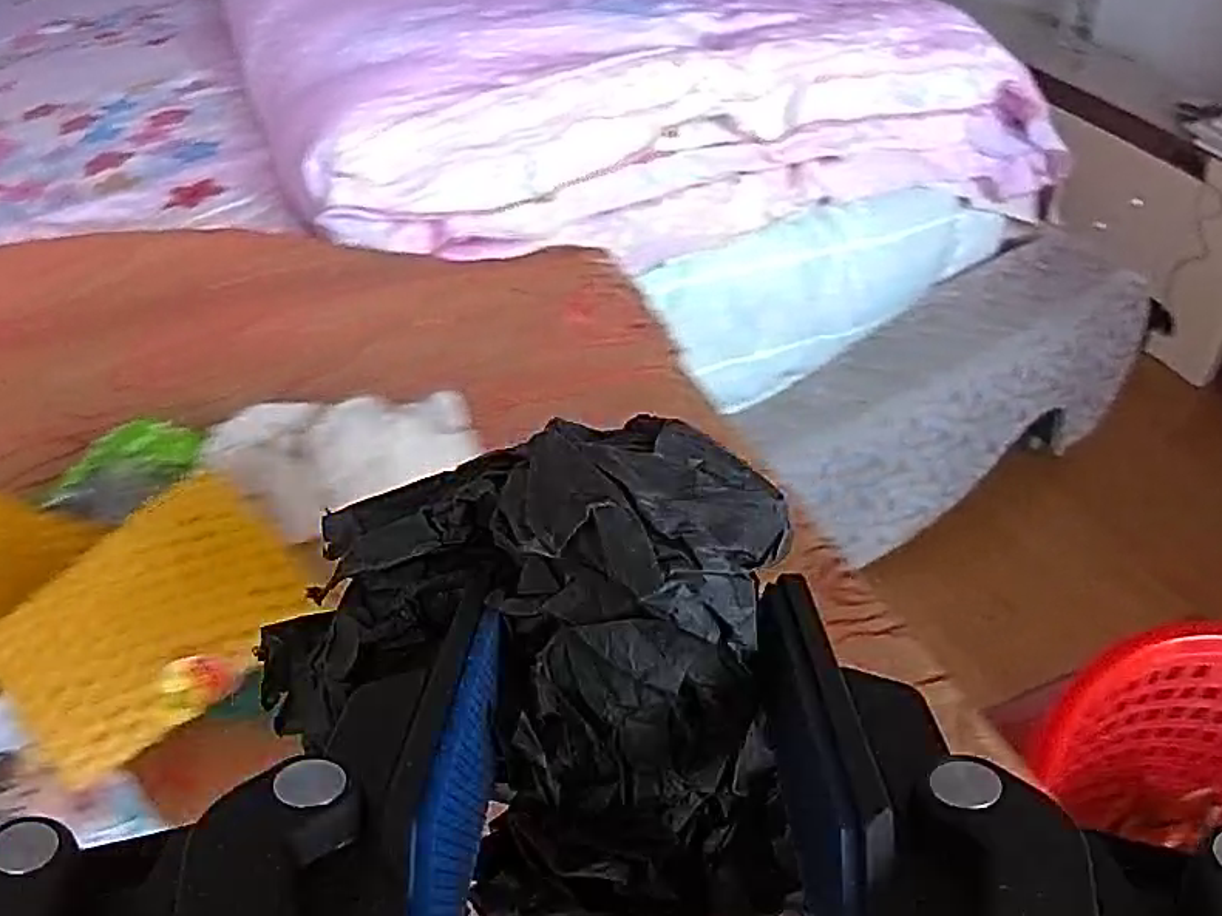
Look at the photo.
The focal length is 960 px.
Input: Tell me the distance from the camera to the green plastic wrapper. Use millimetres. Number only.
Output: 267
